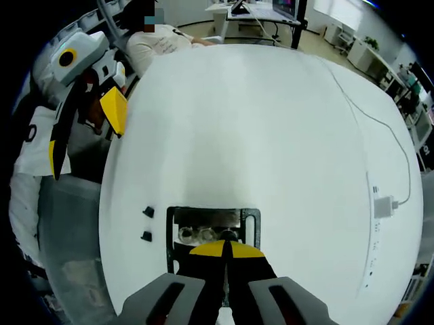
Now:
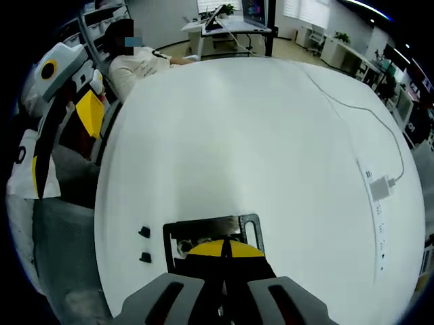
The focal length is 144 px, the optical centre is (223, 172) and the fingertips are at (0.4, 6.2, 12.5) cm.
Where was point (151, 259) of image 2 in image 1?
[151, 239]
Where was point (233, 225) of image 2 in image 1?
[235, 219]
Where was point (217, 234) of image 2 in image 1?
[218, 225]
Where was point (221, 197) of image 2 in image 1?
[227, 188]
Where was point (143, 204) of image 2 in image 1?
[150, 185]
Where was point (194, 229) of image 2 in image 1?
[197, 217]
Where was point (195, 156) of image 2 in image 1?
[206, 142]
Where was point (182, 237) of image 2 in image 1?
[184, 224]
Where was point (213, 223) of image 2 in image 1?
[215, 214]
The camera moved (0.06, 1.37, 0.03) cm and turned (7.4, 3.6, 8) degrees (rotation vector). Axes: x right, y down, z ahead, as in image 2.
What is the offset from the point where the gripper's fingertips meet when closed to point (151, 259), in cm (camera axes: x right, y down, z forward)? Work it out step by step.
In image 1: (151, 239)
Lens distortion: too large to triangulate
Depth by eye ≈ 16.7 cm
Right of the camera ≈ -10.9 cm
Down from the camera ≈ 13.2 cm
Offset = (right, down, depth) - fingertips = (-10.9, 13.2, 16.7) - (0.4, 6.2, 12.5) = (-11.3, 7.0, 4.2) cm
Between the fingers? no
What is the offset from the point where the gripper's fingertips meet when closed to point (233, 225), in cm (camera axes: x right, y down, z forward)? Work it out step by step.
In image 1: (235, 219)
Lens distortion: small
Corrected for the turn = (235, 219) rotated by (-7.4, -3.6, -8) degrees = (234, 239)
Disparity in y = 239 - 225 = 14 px
Pixels from centre = 239 - 172 = 67 px
Depth = (focal length · move down - pixels from centre · move ahead) / disparity = (144 · 1.37 - 67 · 0.03) / 14 = (197.28 - 2.01) / 14 = 195.27 / 14 = 13.9 cm
Right of the camera ≈ 1.0 cm
Down from the camera ≈ 5.4 cm
Offset = (right, down, depth) - fingertips = (1.0, 5.4, 13.9) - (0.4, 6.2, 12.5) = (0.6, -0.8, 1.4) cm
Between the fingers? maybe
